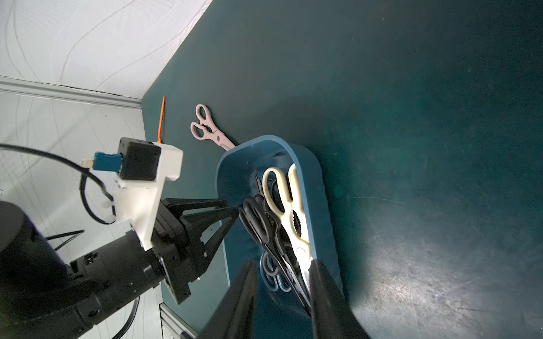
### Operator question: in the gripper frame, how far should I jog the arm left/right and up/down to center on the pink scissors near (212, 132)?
Aligning the claw with the pink scissors near (212, 132) in the end effector's frame takes 14 cm left and 3 cm down.

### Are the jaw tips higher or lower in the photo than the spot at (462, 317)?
In the photo, the jaw tips appear higher than the spot at (462, 317).

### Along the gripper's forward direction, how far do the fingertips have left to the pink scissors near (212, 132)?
The axial distance from the jaws to the pink scissors near (212, 132) is 33 cm.

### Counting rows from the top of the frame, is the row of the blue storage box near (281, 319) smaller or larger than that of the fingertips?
The row number is larger for the blue storage box near (281, 319).

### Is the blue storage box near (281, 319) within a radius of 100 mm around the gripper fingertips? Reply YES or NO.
NO

